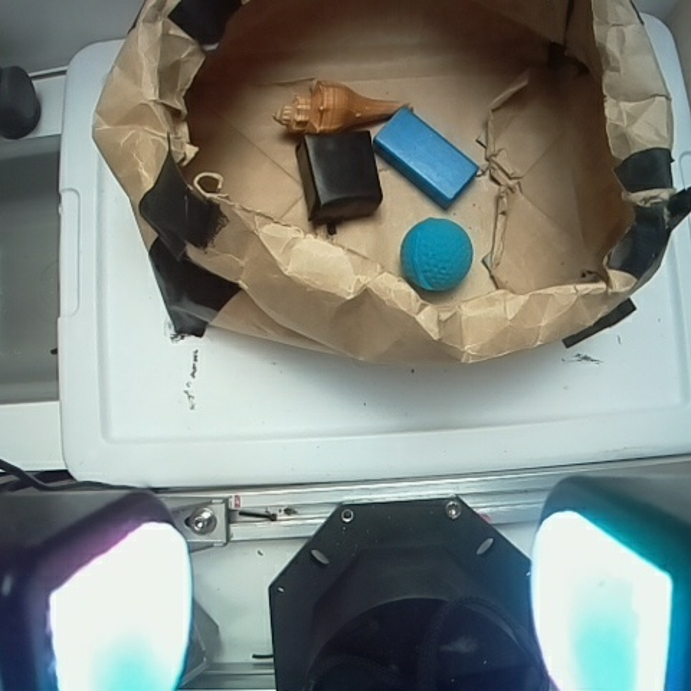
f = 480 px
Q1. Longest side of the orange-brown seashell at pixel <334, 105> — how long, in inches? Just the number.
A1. 3.1

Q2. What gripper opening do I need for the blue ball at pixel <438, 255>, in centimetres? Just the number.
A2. 4.1

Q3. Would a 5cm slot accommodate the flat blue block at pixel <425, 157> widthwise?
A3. Yep

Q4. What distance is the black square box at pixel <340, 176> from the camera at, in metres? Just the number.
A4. 0.273

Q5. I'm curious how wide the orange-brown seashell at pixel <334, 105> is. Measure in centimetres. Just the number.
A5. 2.7

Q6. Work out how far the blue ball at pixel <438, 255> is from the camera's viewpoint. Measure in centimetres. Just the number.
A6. 26.6

